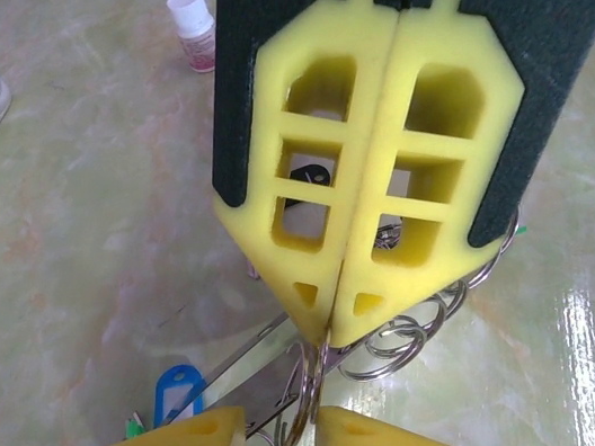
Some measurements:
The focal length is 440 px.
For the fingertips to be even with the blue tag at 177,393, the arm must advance eight centimetres.
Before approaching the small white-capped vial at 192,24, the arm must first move six centimetres left and seven centimetres up.
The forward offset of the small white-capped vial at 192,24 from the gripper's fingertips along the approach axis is twenty-eight centimetres.
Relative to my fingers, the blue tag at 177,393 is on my left.
